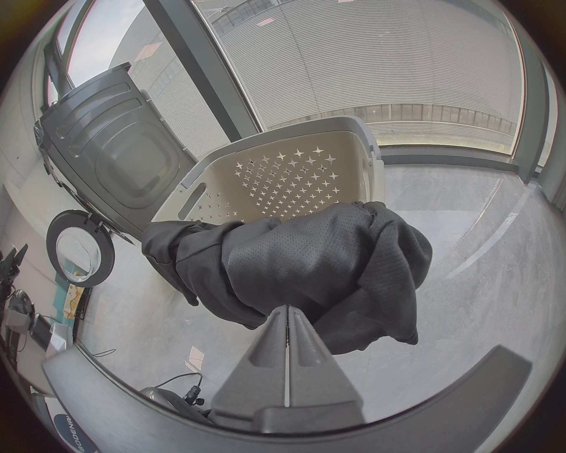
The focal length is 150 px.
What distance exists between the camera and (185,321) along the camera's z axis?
0.50m

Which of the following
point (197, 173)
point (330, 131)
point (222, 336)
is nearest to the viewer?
point (330, 131)

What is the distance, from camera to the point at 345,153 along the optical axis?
225 mm

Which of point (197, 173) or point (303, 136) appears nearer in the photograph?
point (303, 136)

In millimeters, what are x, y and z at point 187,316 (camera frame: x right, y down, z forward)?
(-401, 375, 512)

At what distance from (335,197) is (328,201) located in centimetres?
1.8

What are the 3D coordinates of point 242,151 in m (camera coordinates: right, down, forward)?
(-0.089, -0.160, 0.302)

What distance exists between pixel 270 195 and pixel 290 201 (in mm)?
52

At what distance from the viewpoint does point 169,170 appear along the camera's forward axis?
482mm

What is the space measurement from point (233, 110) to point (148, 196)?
1.526ft

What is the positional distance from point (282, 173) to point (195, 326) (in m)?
0.62

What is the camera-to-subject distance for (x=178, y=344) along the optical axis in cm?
44.2

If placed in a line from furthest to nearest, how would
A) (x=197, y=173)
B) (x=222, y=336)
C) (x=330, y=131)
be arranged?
(x=222, y=336)
(x=197, y=173)
(x=330, y=131)

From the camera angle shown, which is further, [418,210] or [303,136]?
[418,210]

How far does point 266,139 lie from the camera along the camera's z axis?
0.27 meters

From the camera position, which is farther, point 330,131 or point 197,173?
point 197,173

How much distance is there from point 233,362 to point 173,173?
69.3 cm

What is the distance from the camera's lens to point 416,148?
1.328 feet

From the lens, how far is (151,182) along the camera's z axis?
42.0 centimetres

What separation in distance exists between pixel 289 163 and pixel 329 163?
3.13 inches

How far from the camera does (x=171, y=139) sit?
47.0 centimetres

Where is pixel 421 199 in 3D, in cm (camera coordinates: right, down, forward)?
(41.2, -8.1, 36.1)

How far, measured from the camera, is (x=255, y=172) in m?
0.33
